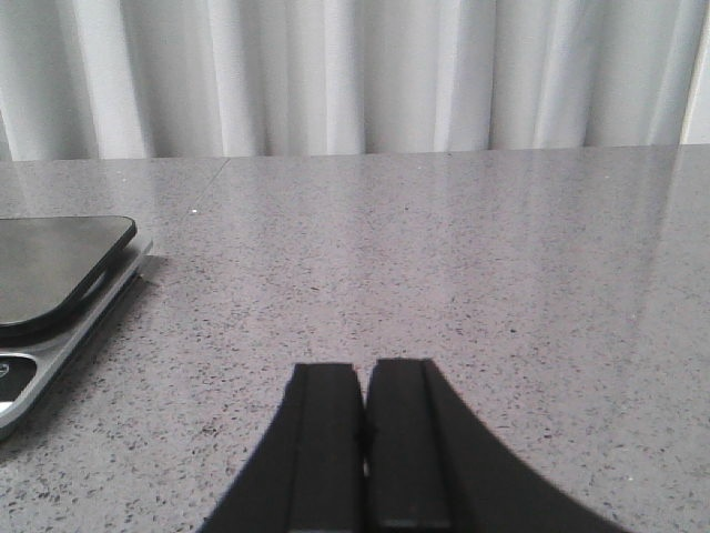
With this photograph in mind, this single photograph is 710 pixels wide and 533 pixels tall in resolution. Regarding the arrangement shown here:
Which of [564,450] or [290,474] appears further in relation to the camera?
[564,450]

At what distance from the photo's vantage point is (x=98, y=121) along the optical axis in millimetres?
680

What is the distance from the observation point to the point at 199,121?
2.276ft

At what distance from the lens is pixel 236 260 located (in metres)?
0.403

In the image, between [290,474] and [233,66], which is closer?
[290,474]

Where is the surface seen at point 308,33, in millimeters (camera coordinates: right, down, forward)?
(-51, -262, 654)

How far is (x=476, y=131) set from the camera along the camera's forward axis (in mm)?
703

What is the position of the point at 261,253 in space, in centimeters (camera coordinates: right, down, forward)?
(-6.8, 0.0, 41.3)

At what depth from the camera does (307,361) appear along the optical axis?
285 mm

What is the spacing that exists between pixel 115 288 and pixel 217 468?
5.84 inches

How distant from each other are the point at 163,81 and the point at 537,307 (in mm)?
538

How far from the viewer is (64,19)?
0.646 metres

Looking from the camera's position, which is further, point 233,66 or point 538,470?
point 233,66

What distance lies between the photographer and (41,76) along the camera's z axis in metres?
0.662

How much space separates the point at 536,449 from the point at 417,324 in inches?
4.11

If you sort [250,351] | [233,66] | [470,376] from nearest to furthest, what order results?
[470,376] < [250,351] < [233,66]

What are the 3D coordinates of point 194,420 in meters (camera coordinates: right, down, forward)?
(-0.070, 0.075, 0.247)

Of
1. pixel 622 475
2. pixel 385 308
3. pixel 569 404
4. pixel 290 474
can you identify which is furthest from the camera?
pixel 385 308

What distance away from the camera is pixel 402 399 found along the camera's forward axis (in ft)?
0.314

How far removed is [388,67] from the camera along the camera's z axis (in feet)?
2.235

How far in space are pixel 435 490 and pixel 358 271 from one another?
1.011 feet

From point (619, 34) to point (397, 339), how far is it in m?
0.557

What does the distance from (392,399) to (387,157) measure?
0.601 metres
